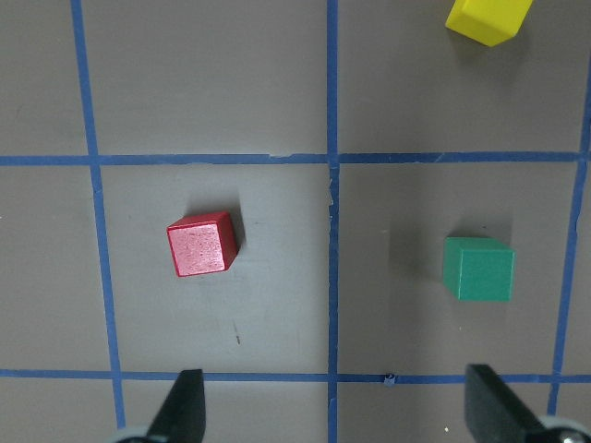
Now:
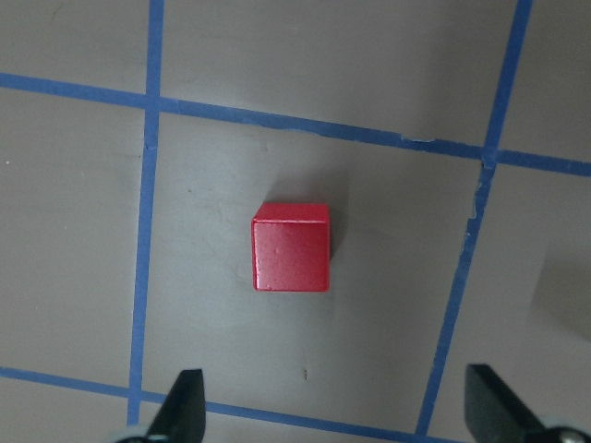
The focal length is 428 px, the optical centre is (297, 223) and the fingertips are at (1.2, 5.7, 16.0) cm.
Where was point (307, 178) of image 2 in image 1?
[210, 195]
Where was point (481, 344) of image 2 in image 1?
[360, 297]
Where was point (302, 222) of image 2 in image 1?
[200, 224]
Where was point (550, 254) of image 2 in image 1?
[394, 222]
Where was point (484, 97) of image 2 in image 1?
[319, 120]
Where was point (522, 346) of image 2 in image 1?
[390, 294]
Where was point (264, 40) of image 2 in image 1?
[163, 106]
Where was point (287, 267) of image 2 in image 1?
[197, 257]
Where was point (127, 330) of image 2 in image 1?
[103, 327]
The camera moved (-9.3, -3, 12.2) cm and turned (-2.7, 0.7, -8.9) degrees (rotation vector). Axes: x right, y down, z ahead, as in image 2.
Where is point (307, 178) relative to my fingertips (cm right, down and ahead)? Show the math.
In image 1: (210, 195)
Lens distortion: small
Without the rotation = (210, 195) rotated by (2.7, -0.7, 8.9) degrees = (211, 161)
Shift in x = 211 - 307 = -96 px
Pixels from centre = 211 - 297 = -86 px
Depth = (focal length * move right - pixels from centre * move ahead) / shift = (428 * (-9.3) - (-86) * 12.2) / (-96) = (-3980.4 - (-1049.2)) / (-96) = -2931.2 / (-96) = 30.5 cm
Right of the camera = (x - centre x) * depth / focal length = (307 - 297) * 30.5 / 428 = 0.7 cm
Down from the camera = (y - centre y) * depth / focal length = (178 - 223) * 30.5 / 428 = -3.2 cm
Offset = (right, down, depth) - fingertips = (0.7, -3.2, 30.5) - (1.2, 5.7, 16.0) = (-0.5, -8.9, 14.5) cm
Would closing now pinch that exact spot? no
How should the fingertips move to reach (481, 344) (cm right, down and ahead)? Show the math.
In image 1: (360, 297)
Lens distortion: small
Without the rotation = (360, 297) rotated by (2.7, -0.7, 8.9) degrees = (344, 285)
Shift in x = 344 - 481 = -137 px
Pixels from centre = 344 - 297 = 47 px
Depth = (focal length * move right - pixels from centre * move ahead) / shift = (428 * (-9.3) - 47 * 12.2) / (-137) = (-3980.4 - 573.4) / (-137) = -4553.8 / (-137) = 33.2 cm
Right of the camera = (x - centre x) * depth / focal length = (481 - 297) * 33.2 / 428 = 14.3 cm
Down from the camera = (y - centre y) * depth / focal length = (344 - 223) * 33.2 / 428 = 9.4 cm
Offset = (right, down, depth) - fingertips = (14.3, 9.4, 33.2) - (1.2, 5.7, 16.0) = (13.1, 3.7, 17.2) cm
Would closing now pinch that exact spot? no
